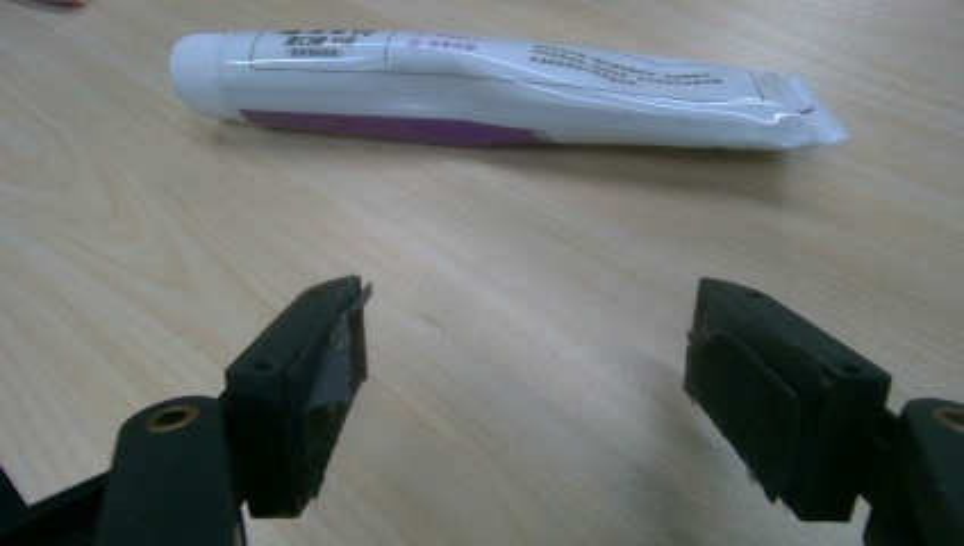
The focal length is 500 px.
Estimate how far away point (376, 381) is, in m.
0.129
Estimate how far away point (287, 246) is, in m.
0.154
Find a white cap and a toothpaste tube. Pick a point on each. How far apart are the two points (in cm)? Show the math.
White cap: at (196, 53), depth ~ 15.8 cm
Toothpaste tube: at (426, 87), depth ~ 14.6 cm
Gap in the image plane ~ 7.7 cm
Depth gap = 15.8 - 14.6 = 1.2 cm
Total distance = sqrt(gap in the image plane**2 + depth gap**2) = sqrt(7.7**2 + 1.2**2) = 7.8 cm
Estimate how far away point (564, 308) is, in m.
0.132
